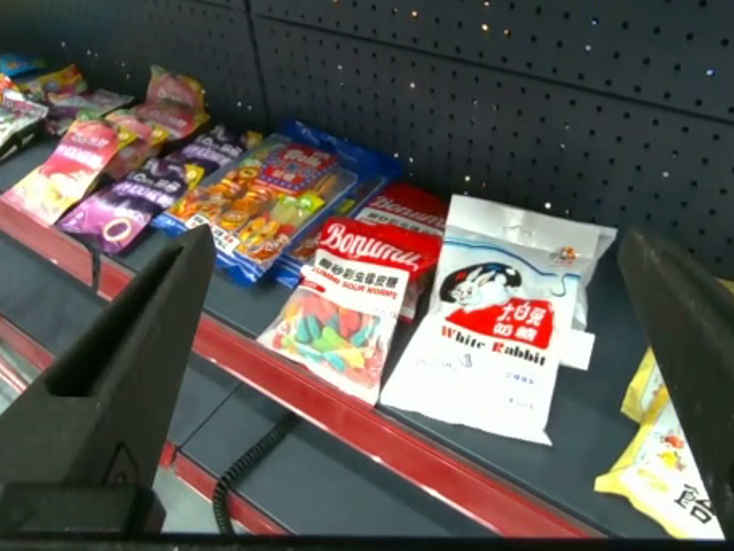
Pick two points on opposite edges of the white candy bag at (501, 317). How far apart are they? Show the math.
Actual span ~ 14.1 cm
Edge pixels: (431, 298), (592, 342)
Span in the image = sqrt((592 - 431)**2 + (342 - 298)**2) = 167 px
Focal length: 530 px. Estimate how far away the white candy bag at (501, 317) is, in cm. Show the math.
Depth = focal length * actual span / span in the image = 530 * 14.1 / 167 = 44.7 cm
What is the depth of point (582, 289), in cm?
47.8
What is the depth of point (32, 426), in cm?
7.2
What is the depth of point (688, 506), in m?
0.358
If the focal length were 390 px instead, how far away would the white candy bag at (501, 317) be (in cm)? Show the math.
Depth = focal length * actual span / span in the image = 390 * 14.1 / 167 = 32.9 cm
